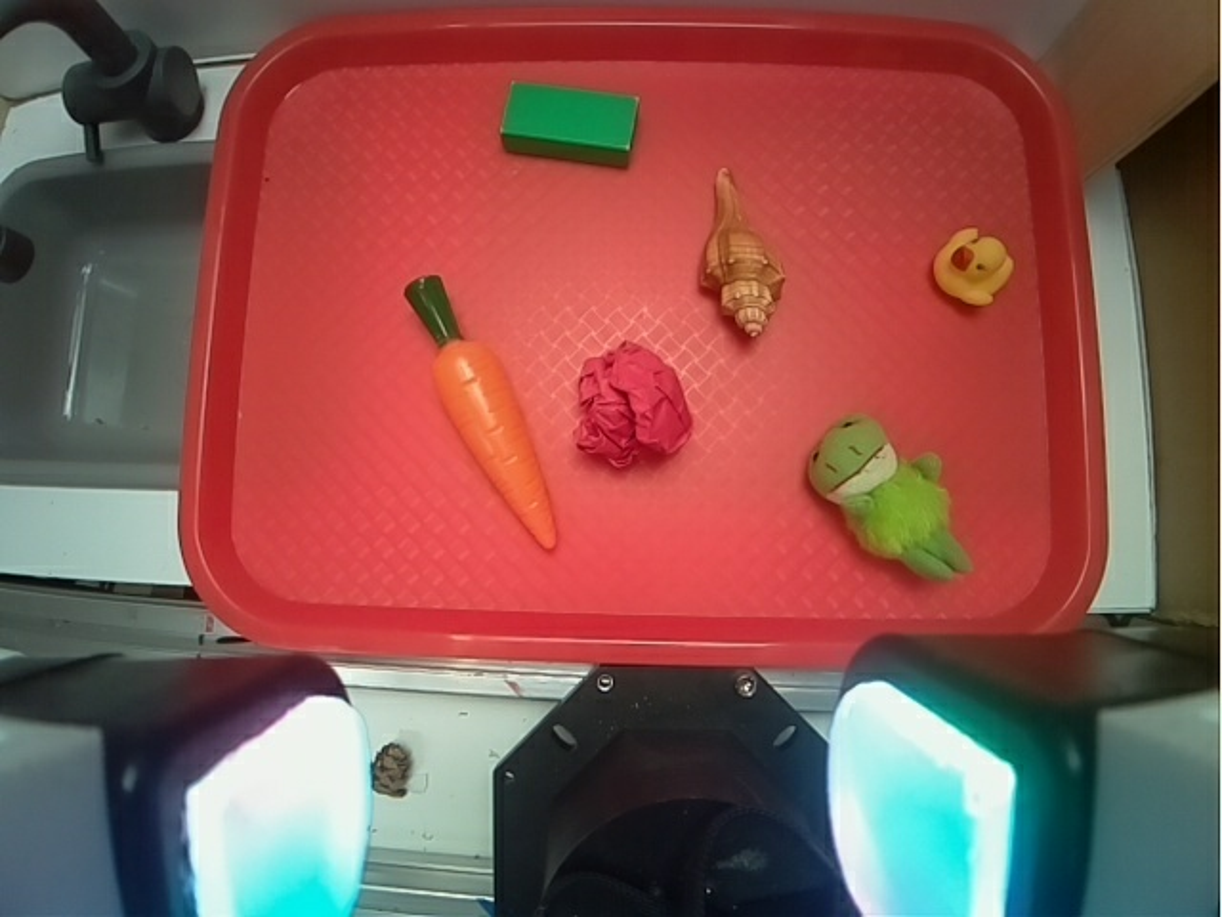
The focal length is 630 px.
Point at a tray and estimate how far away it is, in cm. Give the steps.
Pixel: (344, 554)
Opposite edges: (196, 328), (1095, 345)
Span in the image = √((1095 - 196)² + (345 - 328)²) = 899 px
Real span ≈ 41.5 cm
Distance from the camera = focal length · real span / span in the image = 630 · 41.5 / 899 = 29.1 cm
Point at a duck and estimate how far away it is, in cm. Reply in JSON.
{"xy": [972, 266], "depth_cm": 27.5}
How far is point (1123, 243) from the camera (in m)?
0.291
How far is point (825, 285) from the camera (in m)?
0.290
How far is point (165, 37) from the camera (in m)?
0.321
